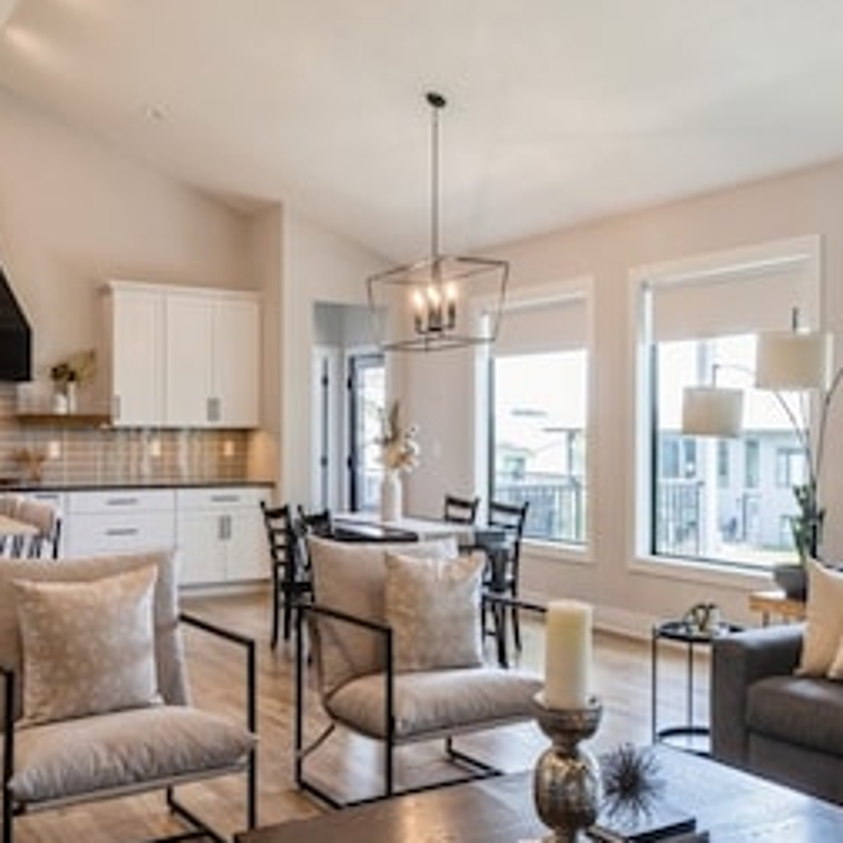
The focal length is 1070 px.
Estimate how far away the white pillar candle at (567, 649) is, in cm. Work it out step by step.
Edges: (567, 600), (567, 710)
Physical span ~ 21.4 cm
Span in pixels = 710 - 600 = 110 px
Depth = focal length * physical span / span in pixels = 1070 * 21.4 / 110 = 208.2 cm
